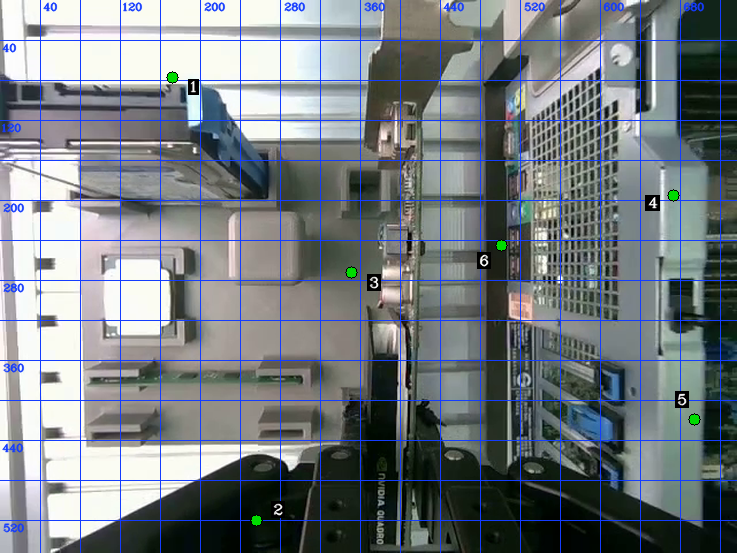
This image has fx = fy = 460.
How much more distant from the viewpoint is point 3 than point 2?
9.0 inches.
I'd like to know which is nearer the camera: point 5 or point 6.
Point 5.
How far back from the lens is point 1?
12.4 inches.
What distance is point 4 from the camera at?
6.3 inches.
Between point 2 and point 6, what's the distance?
10.2 inches.
